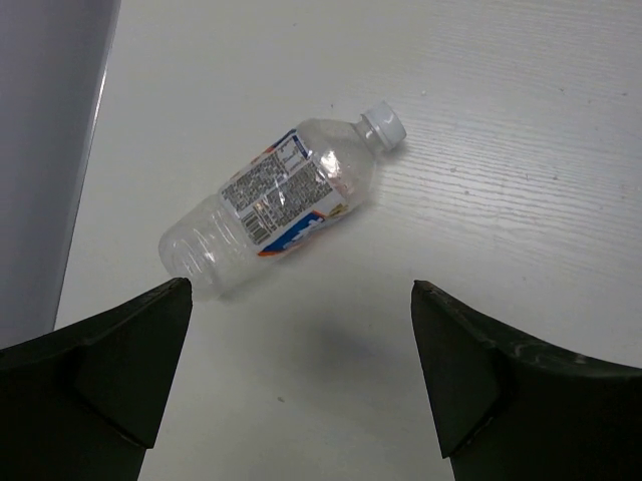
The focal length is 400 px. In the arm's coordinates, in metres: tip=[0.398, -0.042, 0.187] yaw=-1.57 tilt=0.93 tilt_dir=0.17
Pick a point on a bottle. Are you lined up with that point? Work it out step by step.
Bottle: pixel (313, 175)
Where the gripper would land if lowered vertically: (354, 272)
Gap right in the picture ≈ -0.017 m
Gap up in the picture ≈ 0.064 m
Picture right, in the arm's axes = (cos(yaw), sin(yaw)) = (cos(-1.57), sin(-1.57)) = (0.001, -1.000)
Picture up, in the arm's axes = (-sin(yaw), cos(yaw)) = (1.000, 0.001)
Move = gap right * picture right + gap up * picture up = -0.017 * (0.001, -1.000) + 0.064 * (1.000, 0.001) = (0.064, 0.017) m
Goal = tip + move = (0.398, -0.042) + (0.064, 0.017) = (0.462, -0.025) m
Distance to move = sqrt(0.064^2 + 0.017^2) = 0.066 m
Lined up (within 0.02 m)? 0.066 >= 0.02, so no
